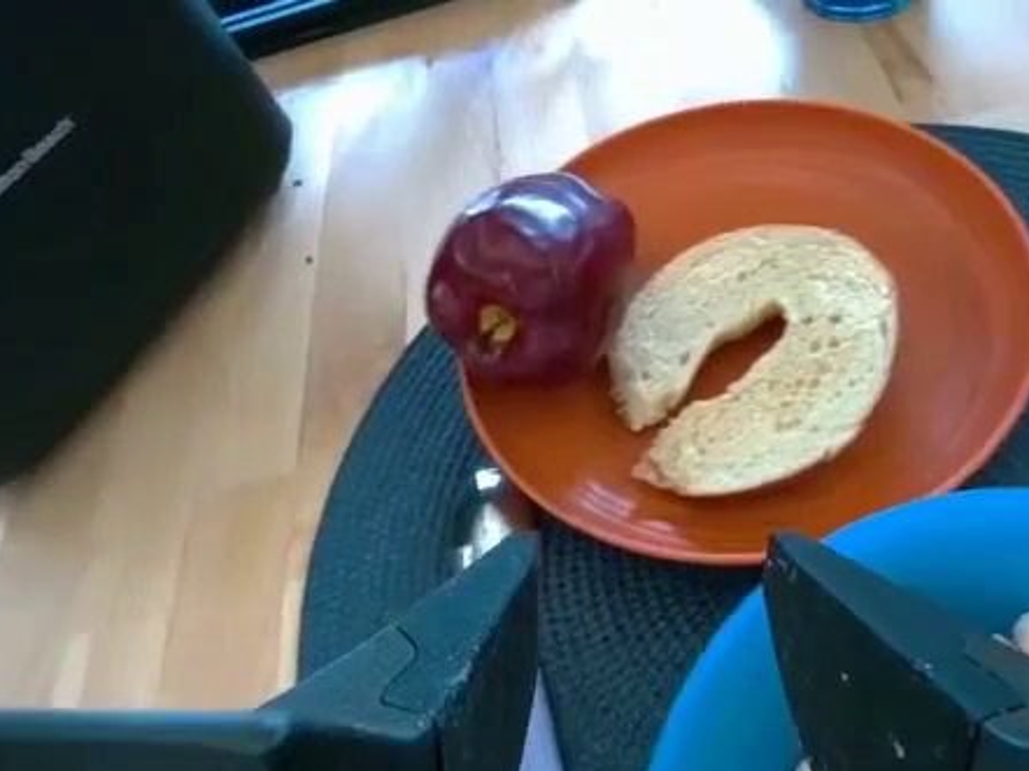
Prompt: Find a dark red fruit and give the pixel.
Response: (x=527, y=276)

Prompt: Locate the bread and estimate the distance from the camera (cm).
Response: (x=764, y=362), 25 centimetres

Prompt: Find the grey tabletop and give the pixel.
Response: Not visible

